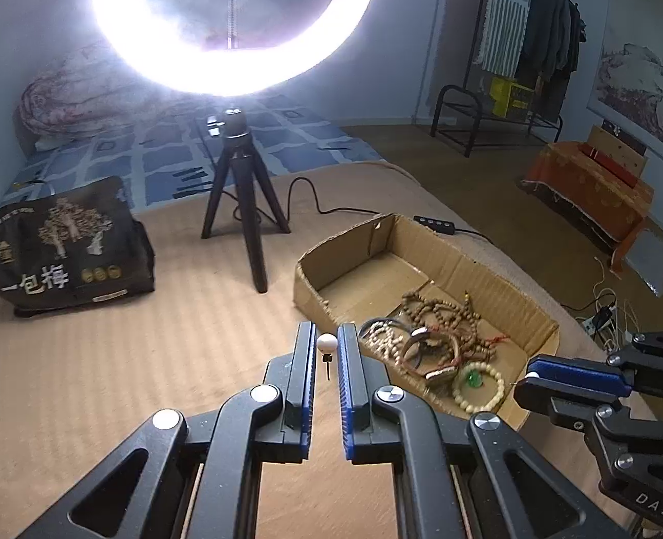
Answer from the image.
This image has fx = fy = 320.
From the camera's point of view, is point (x=381, y=45) or point (x=309, y=313) farther away?
A) point (x=309, y=313)
B) point (x=381, y=45)
-> B
From the camera's point of view, is point (x=381, y=6) or point (x=454, y=441) farther away?
A) point (x=454, y=441)
B) point (x=381, y=6)
-> B
From the camera's point of view, is point (x=556, y=73) or point (x=444, y=229) farther away?
A) point (x=556, y=73)
B) point (x=444, y=229)
-> A
So how far away from us is point (x=380, y=253) in this picture?
A) 0.20 m
B) 0.29 m
C) 0.42 m
-> C
What's the distance between point (x=309, y=313) and point (x=454, y=441)?
A) 0.18 m
B) 0.26 m
C) 0.40 m
-> B
